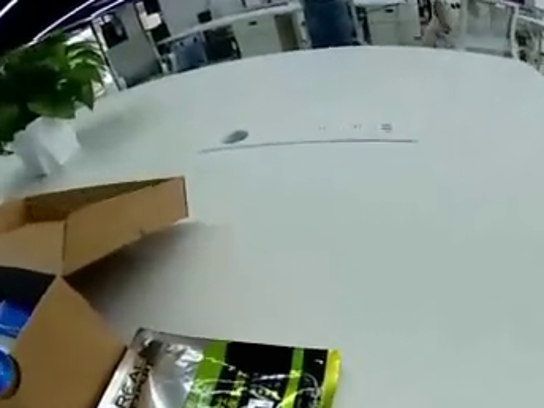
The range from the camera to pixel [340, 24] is 2.404 m.
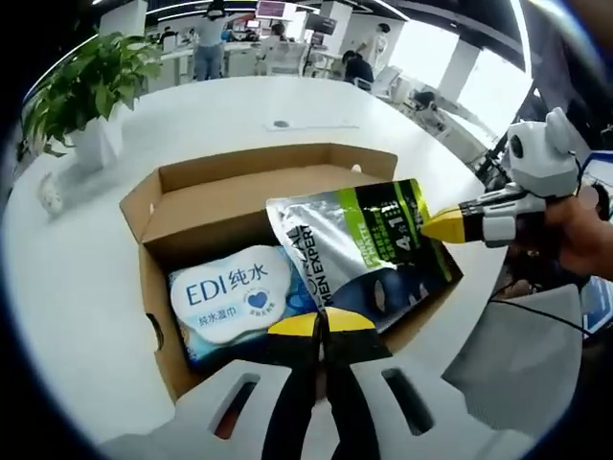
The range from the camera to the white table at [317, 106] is 0.601 m.
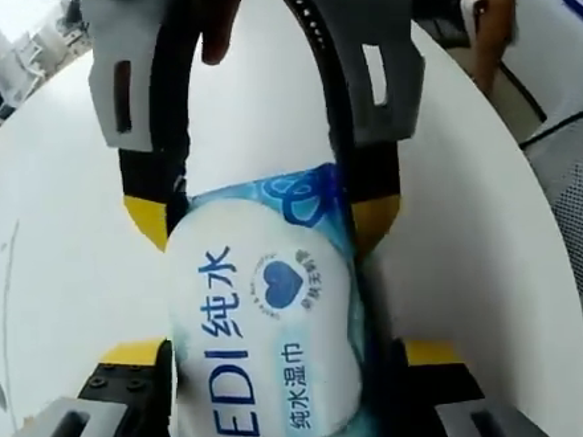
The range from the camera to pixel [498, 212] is 0.154 m.
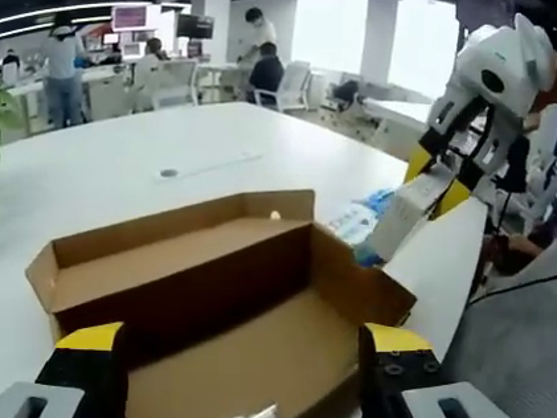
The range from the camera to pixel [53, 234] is 0.341 m.
